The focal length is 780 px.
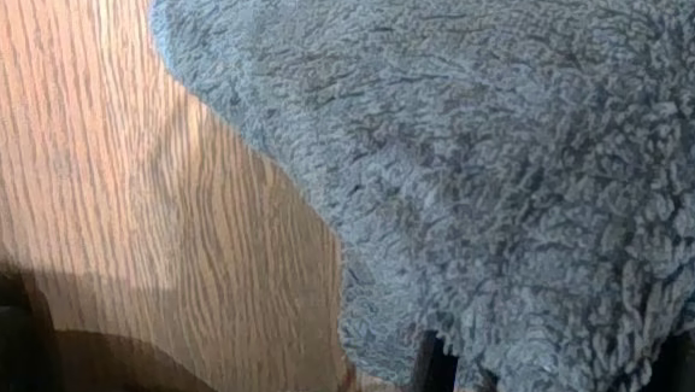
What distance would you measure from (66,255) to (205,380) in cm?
12.7

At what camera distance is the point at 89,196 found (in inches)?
20.65

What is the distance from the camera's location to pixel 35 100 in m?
0.50

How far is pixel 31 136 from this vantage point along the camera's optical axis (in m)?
0.51

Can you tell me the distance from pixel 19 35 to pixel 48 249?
14.2 centimetres

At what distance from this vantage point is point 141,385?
0.58 meters

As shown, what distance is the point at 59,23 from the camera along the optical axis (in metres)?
0.48

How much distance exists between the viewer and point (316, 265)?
522 mm

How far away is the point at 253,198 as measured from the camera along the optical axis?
508 mm

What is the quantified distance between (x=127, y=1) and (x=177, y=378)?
264 mm

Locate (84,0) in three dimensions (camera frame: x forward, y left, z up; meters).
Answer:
(0.471, 0.148, 0.112)

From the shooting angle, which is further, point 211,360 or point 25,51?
point 211,360

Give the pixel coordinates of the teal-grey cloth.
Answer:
(545, 56)

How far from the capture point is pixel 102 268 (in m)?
0.55

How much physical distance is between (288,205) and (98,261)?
0.450 feet

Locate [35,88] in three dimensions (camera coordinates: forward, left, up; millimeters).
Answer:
(499, 186, 65)
